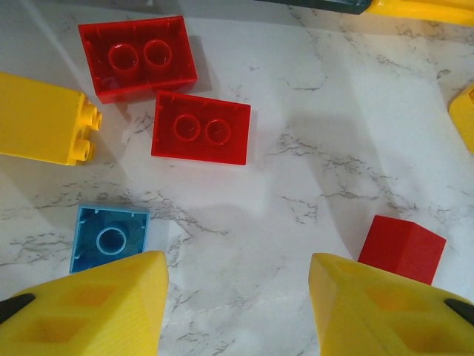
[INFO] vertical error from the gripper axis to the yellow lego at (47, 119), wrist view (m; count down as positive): -0.035
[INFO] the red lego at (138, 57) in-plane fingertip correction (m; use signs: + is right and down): -0.049, -0.054
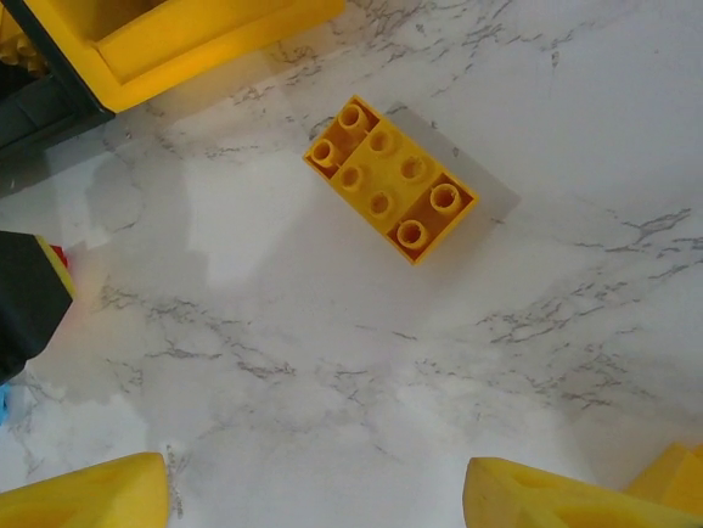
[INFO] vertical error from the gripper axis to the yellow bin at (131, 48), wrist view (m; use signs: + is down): -0.083
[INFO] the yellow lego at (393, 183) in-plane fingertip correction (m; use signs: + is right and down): 0.027, -0.037
